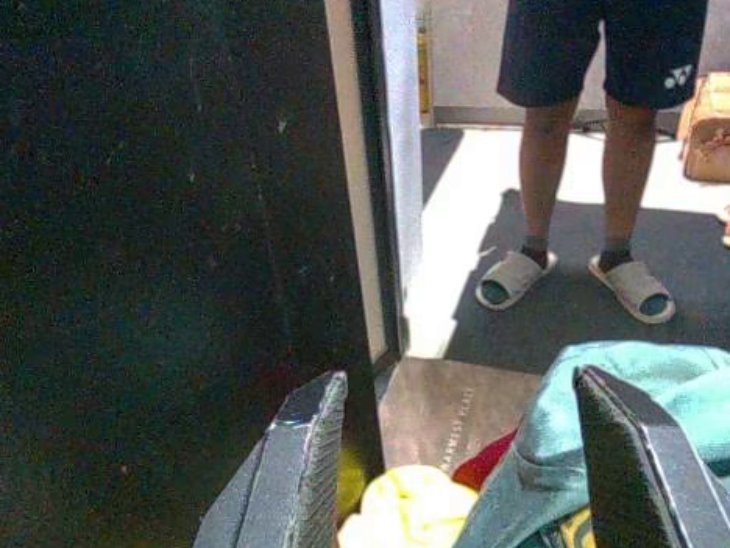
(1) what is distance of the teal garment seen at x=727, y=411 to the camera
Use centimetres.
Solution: 25.9 centimetres
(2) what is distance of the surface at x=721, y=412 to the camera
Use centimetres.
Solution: 25.9 centimetres
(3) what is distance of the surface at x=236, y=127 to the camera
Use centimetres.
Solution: 26.3 centimetres
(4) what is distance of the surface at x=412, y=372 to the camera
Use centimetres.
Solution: 128.7 centimetres
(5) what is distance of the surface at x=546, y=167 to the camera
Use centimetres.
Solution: 136.3 centimetres
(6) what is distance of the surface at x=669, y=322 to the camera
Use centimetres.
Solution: 135.7 centimetres
